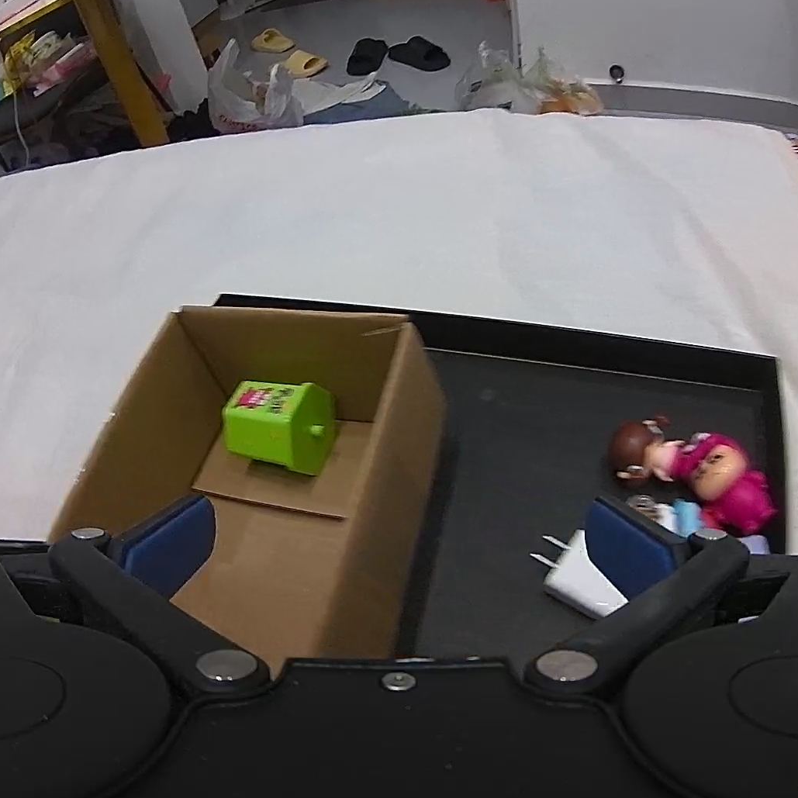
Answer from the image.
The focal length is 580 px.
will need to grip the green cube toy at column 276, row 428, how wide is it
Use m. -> Roughly 0.049 m.
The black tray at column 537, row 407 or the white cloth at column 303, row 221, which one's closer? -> The black tray.
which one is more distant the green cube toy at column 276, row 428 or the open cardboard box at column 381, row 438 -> The green cube toy.
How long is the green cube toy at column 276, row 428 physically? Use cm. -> Roughly 6.9 cm.
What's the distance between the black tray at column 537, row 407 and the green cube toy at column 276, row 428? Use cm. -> Roughly 16.0 cm.
